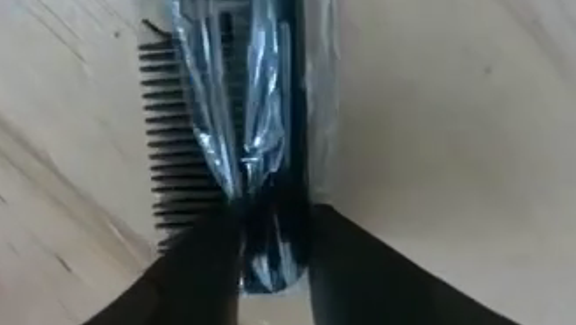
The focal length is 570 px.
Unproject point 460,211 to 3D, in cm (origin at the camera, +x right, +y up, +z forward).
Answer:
(3.1, -0.9, 10.8)

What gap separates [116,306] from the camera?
67mm

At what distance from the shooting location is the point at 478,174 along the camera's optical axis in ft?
0.349

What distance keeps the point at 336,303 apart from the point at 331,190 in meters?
0.023

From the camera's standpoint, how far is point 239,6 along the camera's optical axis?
3.48 inches

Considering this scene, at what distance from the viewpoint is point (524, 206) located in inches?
4.29

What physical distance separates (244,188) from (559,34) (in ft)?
0.196

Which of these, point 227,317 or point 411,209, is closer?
point 227,317

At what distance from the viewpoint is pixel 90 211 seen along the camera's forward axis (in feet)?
0.333

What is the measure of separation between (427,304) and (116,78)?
0.201ft

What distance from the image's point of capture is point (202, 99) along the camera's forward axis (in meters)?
0.093

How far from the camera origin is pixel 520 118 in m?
0.104

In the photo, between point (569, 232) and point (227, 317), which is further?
point (569, 232)

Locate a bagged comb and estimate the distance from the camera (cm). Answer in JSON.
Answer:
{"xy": [232, 32], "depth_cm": 9.0}

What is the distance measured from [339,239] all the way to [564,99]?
0.048 metres

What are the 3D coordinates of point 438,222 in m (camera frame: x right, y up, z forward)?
(0.027, -0.011, 0.108)

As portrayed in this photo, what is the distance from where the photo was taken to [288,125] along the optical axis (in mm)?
94
